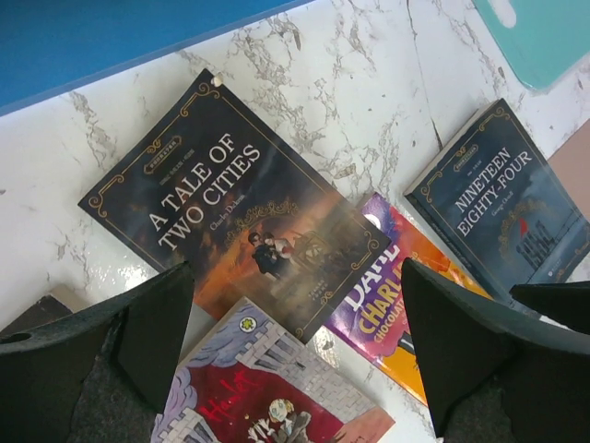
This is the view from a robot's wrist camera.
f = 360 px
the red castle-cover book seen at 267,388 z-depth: 28.7 cm
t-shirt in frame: N
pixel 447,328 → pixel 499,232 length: 33.6 cm
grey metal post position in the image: no grey metal post in this image
